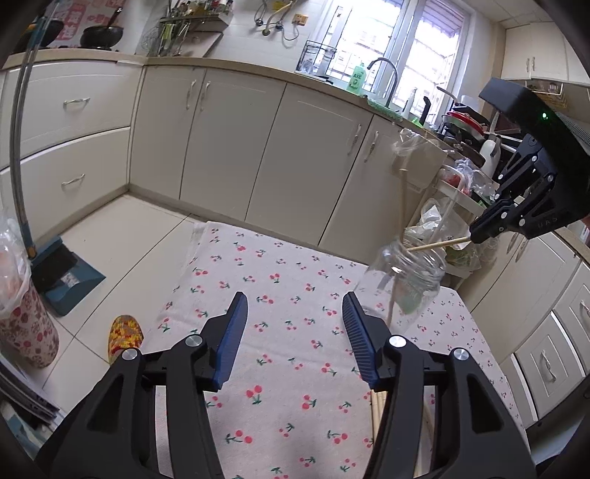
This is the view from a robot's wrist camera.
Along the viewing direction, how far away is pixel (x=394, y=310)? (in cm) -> Looks like 21.1 cm.
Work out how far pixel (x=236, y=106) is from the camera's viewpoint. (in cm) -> The camera is 83.3 cm from pixel (x=236, y=106).
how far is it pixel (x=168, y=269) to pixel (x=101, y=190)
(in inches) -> 24.5 in or so.
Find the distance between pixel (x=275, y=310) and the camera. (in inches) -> Estimated at 9.4 in.
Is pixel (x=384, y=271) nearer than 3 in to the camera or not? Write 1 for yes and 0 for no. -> 0
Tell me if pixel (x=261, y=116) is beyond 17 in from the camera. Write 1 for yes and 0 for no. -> 1
